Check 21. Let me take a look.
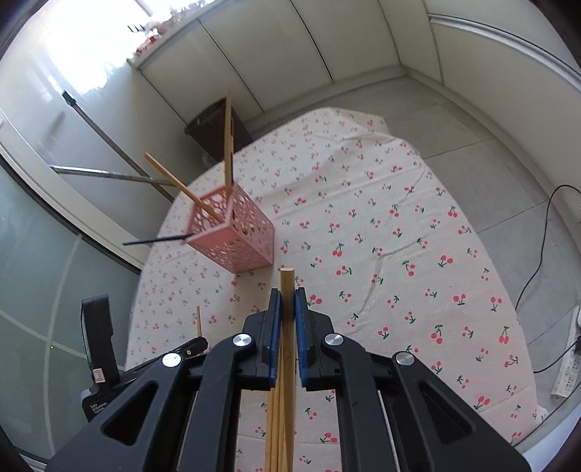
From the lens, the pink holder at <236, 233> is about 243 mm away.
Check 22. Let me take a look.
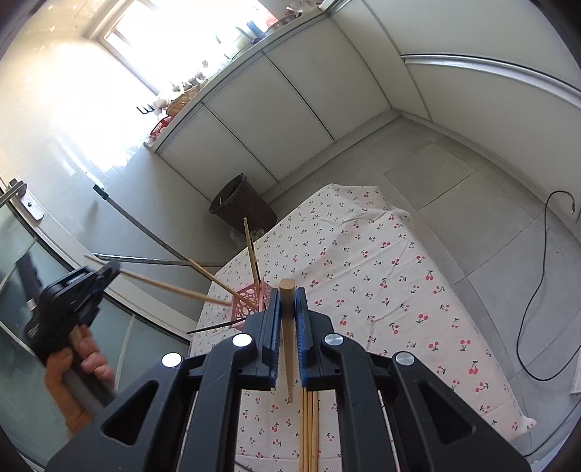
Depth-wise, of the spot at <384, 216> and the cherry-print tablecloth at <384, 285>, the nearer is the cherry-print tablecloth at <384, 285>.
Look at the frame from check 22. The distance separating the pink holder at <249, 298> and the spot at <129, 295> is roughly 397 mm.
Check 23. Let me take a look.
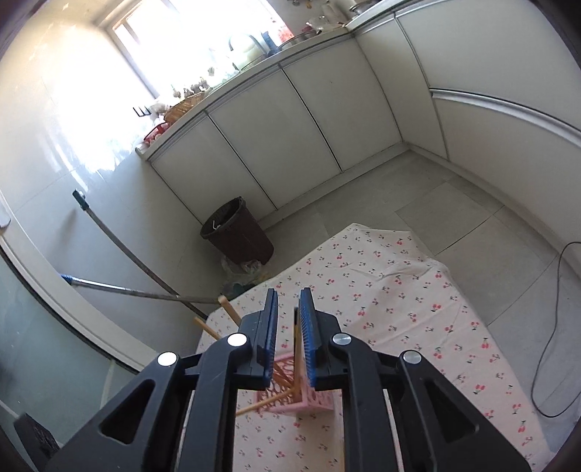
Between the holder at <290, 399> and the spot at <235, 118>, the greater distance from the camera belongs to the spot at <235, 118>.
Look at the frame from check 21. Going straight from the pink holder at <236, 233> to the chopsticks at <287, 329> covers 145 mm.
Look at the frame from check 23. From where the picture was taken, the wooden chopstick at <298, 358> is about 250 mm away.
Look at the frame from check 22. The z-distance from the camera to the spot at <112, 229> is 664 mm.
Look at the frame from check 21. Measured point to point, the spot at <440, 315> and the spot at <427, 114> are 862 mm apart.
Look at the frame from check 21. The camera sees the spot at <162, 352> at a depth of 304 mm.
